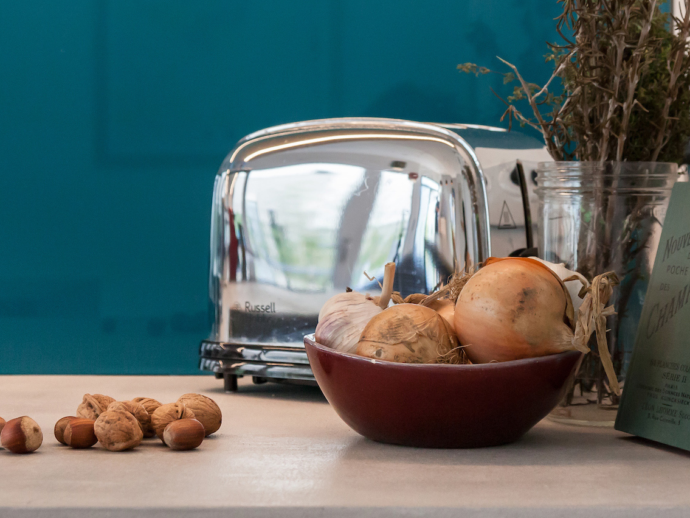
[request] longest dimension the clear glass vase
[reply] about 18.1 cm
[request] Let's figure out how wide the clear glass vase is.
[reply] about 7.7 cm
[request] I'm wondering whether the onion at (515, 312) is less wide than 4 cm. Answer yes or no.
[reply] no
